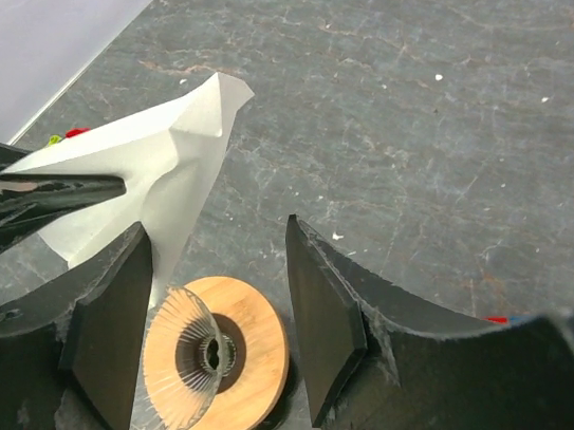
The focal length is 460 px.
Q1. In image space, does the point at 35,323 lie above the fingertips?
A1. No.

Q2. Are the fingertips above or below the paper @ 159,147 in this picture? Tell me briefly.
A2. In the picture, the fingertips are below the paper @ 159,147.

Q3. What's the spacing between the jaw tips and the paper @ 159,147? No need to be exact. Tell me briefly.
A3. Measured from the fingertips, the paper @ 159,147 is 33 millimetres away.

